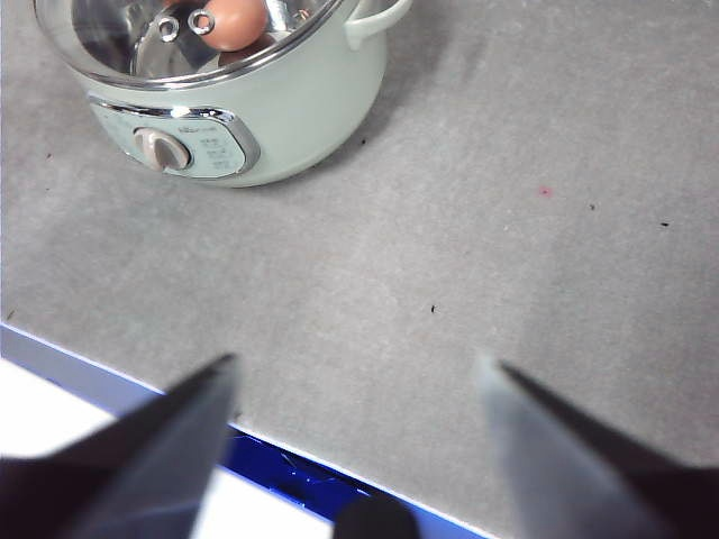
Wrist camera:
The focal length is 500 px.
1. how much do i slide the jaws over and up or down so they're lined up on the pot @ <292, 111>
A) right by 5 centimeters; down by 5 centimeters B) left by 5 centimeters; up by 5 centimeters C) right by 5 centimeters; up by 5 centimeters D) left by 5 centimeters; down by 5 centimeters
B
2. Depth reading at the pot @ <292, 111>?
A) 113 centimeters B) 63 centimeters C) 203 centimeters D) 36 centimeters
D
3. Estimate the gripper-frame move that brings the fingertips to the egg @ <234, 19>.
A) right by 10 centimeters; up by 11 centimeters; forward by 31 centimeters B) left by 10 centimeters; down by 11 centimeters; forward by 31 centimeters C) right by 10 centimeters; down by 11 centimeters; forward by 31 centimeters D) left by 10 centimeters; up by 11 centimeters; forward by 31 centimeters
D
